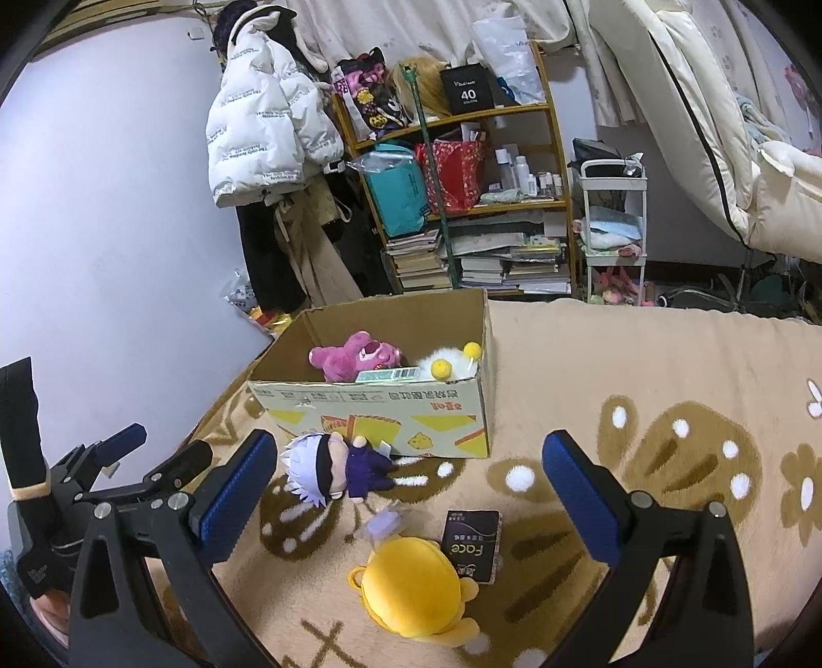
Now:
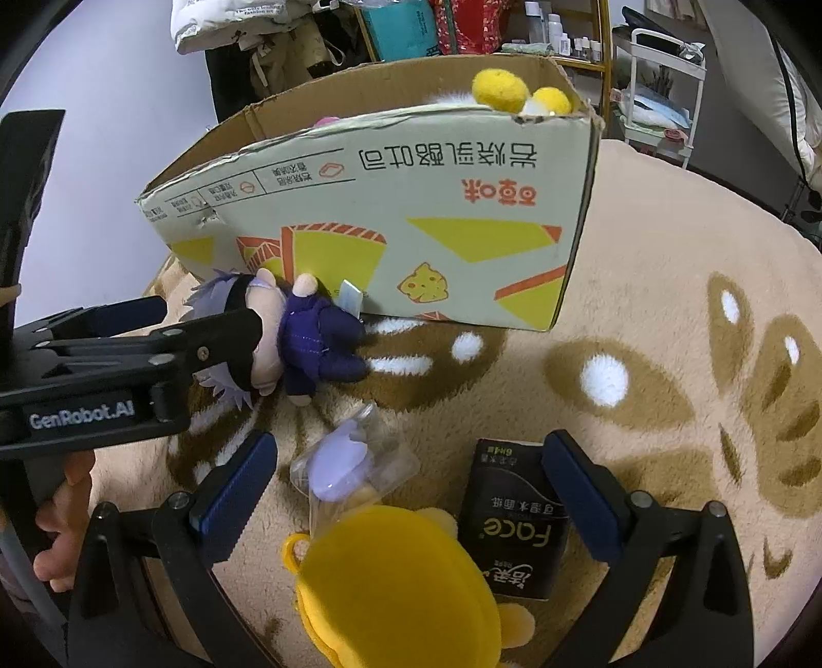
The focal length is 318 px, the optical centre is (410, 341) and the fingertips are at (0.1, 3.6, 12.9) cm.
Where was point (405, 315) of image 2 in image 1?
[412, 455]
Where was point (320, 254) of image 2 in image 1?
[368, 427]
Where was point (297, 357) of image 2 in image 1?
[356, 478]
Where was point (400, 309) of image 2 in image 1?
[409, 452]
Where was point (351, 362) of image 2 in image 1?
[385, 480]
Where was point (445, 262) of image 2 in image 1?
[429, 432]
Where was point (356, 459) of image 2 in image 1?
[391, 519]
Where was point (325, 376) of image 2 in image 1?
[371, 488]
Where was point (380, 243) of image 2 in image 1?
[398, 424]
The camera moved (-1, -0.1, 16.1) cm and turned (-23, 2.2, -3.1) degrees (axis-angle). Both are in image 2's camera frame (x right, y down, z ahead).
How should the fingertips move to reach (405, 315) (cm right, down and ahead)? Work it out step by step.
In image 1: (412, 455)
Lens distortion: small
Corrected for the turn = (412, 455) rotated by (23, -2.2, 3.1) degrees = (397, 322)
Shift in x = 397 - 405 = -8 px, too small to triangulate
Depth by eye: about 17.2 cm
Right of the camera = (x - centre x) * depth / focal length = (405 - 410) * 17.2 / 318 = -0.3 cm
Down from the camera = (y - centre y) * depth / focal length = (315 - 341) * 17.2 / 318 = -1.4 cm
Offset = (right, down, depth) - fingertips = (-0.3, -1.4, 17.2) - (0.1, 3.6, 12.9) = (-0.4, -5.0, 4.3) cm
Between the fingers? no
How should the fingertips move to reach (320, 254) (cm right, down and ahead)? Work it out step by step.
In image 1: (368, 427)
Lens distortion: too large to triangulate
Depth by eye: about 14.1 cm
Right of the camera: about -4.2 cm
Down from the camera: about -4.1 cm
Offset = (right, down, depth) - fingertips = (-4.2, -4.1, 14.1) - (0.1, 3.6, 12.9) = (-4.3, -7.7, 1.2) cm
Between the fingers? no
